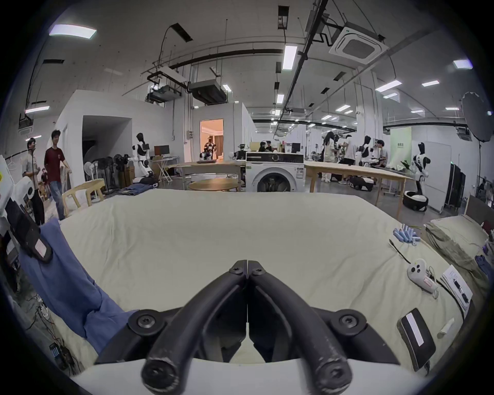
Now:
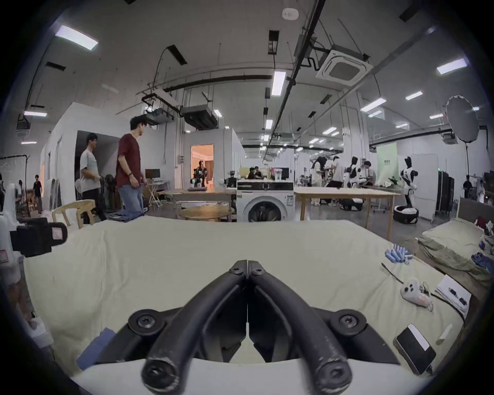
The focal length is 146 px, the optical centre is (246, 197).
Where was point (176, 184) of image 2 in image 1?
[186, 158]
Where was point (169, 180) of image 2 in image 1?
[179, 155]
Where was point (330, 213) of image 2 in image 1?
[340, 190]
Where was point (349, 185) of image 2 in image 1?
[360, 164]
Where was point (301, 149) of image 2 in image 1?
[313, 125]
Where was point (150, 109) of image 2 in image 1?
[156, 88]
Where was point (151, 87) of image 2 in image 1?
[156, 65]
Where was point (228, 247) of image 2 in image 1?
[235, 214]
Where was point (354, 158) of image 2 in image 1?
[367, 137]
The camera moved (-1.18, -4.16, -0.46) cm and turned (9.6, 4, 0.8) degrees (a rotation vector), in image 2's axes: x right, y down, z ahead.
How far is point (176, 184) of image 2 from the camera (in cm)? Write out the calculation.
Same point in image 1: (186, 158)
Lens distortion: too large to triangulate
Depth ≈ 584.6 cm
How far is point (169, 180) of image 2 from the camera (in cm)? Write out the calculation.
Same point in image 1: (179, 155)
Lens distortion: too large to triangulate
Depth ≈ 565.8 cm
